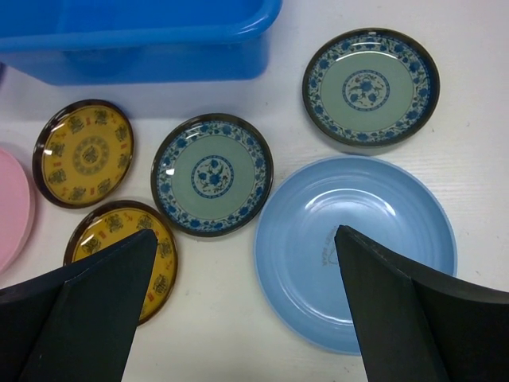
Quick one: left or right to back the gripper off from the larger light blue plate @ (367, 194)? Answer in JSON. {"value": "left"}
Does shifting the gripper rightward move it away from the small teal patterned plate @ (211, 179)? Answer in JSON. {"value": true}
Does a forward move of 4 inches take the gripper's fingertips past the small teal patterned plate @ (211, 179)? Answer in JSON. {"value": false}
